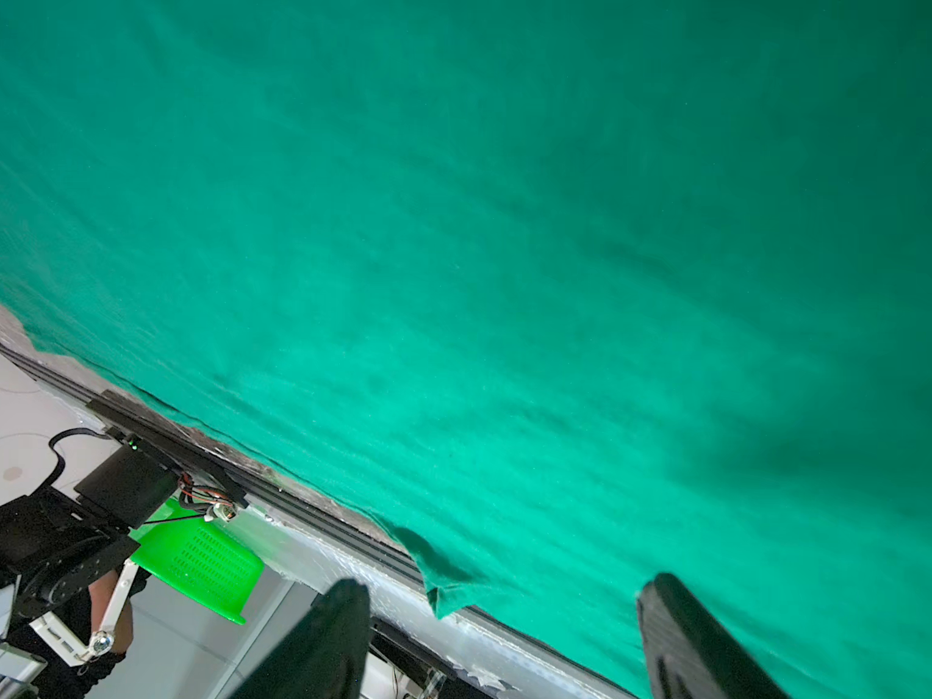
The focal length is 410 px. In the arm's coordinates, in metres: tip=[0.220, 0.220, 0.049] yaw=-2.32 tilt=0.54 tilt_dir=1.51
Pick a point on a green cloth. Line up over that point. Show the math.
Green cloth: at (630, 285)
Where the gripper would land: (561, 462)
Offset right in the picture ≈ 0.007 m
Offset up in the picture ≈ 0.061 m
Picture right, in the arm's axes = (cos(yaw), sin(yaw)) = (cos(-2.32), sin(-2.32)) = (-0.681, -0.732)
Picture up, in the arm's axes = (-sin(yaw), cos(yaw)) = (0.732, -0.681)
Move = offset right * picture right + offset up * picture up = 0.007 * (-0.681, -0.732) + 0.061 * (0.732, -0.681) = (0.040, -0.047) m
Goal = tip + move = (0.220, 0.220) + (0.040, -0.047) = (0.260, 0.173) m
Length of the move = sqrt(0.040^2 + (-0.047)^2) = 0.062 m
Already lined up (within 0.02 m)? 0.062 >= 0.02, so no
